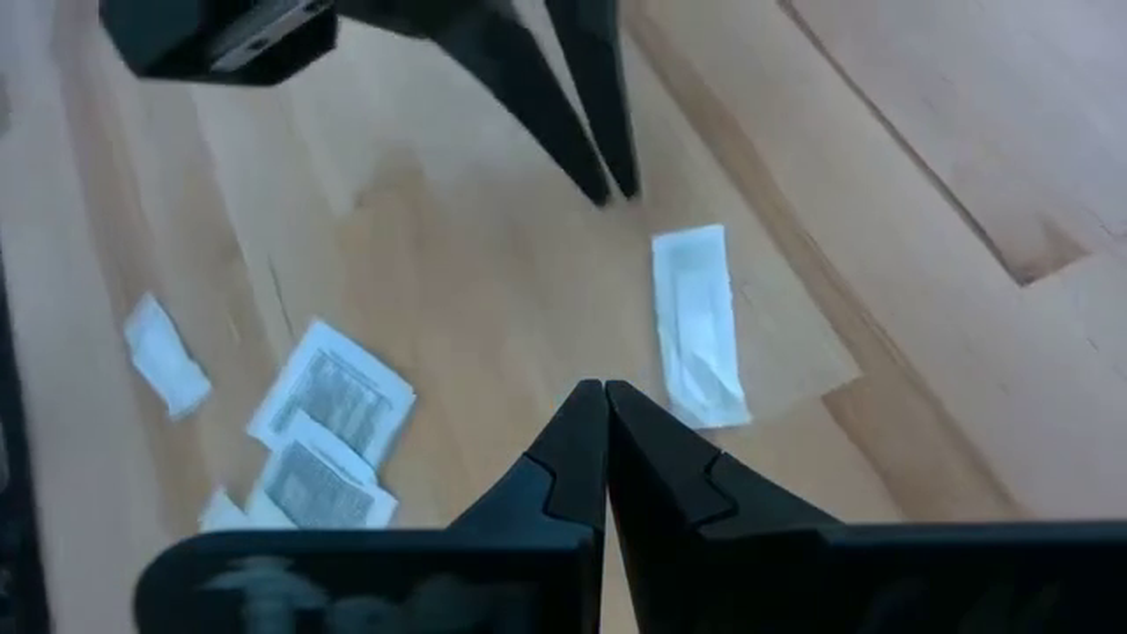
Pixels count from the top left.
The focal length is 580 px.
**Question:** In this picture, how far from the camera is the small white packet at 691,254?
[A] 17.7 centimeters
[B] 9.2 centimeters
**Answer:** A

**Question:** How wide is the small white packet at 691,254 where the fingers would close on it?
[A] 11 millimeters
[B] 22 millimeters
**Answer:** B

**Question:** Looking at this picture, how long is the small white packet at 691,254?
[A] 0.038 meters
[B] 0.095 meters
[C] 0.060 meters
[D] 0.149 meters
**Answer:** C

